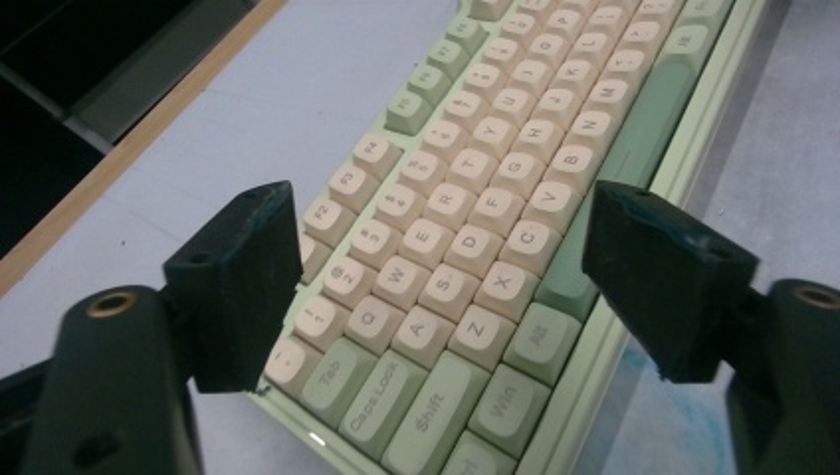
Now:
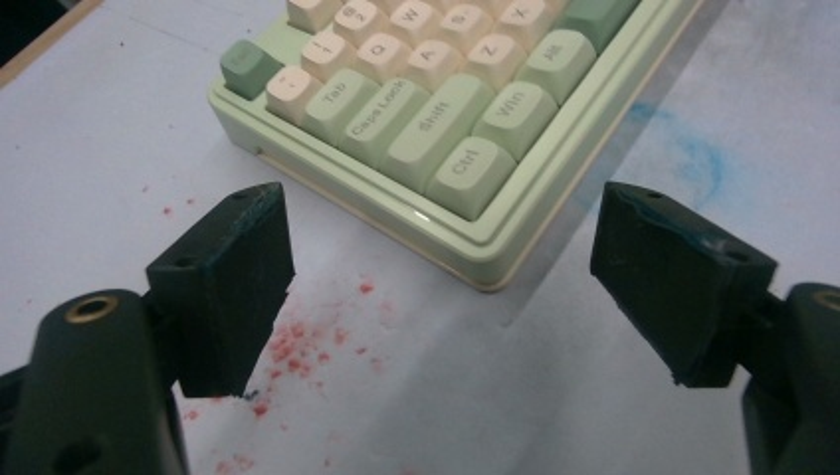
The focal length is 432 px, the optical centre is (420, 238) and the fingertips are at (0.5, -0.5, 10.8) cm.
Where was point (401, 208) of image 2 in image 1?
out of view
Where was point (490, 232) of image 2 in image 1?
out of view
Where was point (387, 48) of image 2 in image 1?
[377, 316]
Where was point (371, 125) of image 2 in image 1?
[368, 418]
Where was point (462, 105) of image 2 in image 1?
[458, 398]
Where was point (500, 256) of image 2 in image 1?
out of view
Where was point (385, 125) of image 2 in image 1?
[383, 419]
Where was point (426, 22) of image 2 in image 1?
[412, 284]
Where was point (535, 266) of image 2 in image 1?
out of view
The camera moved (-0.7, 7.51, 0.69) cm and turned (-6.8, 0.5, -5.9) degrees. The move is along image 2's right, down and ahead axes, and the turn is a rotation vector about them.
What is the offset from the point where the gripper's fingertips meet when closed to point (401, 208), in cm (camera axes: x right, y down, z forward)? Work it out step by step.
Match in image 1: out of view, so can't triangulate
Estimated depth ≈ 12.9 cm
Right of the camera = (x - centre x) * depth / focal length = (401 - 420) * 12.9 / 432 = -0.6 cm
Down from the camera = (y - centre y) * depth / focal length = (208 - 238) * 12.9 / 432 = -0.9 cm
Offset = (right, down, depth) - fingertips = (-0.6, -0.9, 12.9) - (0.5, -0.5, 10.8) = (-1.1, -0.4, 2.1) cm
Between the fingers? no
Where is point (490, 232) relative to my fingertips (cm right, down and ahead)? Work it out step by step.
Match in image 1: out of view, so can't triangulate
Estimated depth ≈ 11.7 cm
Right of the camera = (x - centre x) * depth / focal length = (490 - 420) * 11.7 / 432 = 1.9 cm
Down from the camera = (y - centre y) * depth / focal length = (232 - 238) * 11.7 / 432 = -0.2 cm
Offset = (right, down, depth) - fingertips = (1.9, -0.2, 11.7) - (0.5, -0.5, 10.8) = (1.4, 0.3, 0.9) cm
Between the fingers? maybe
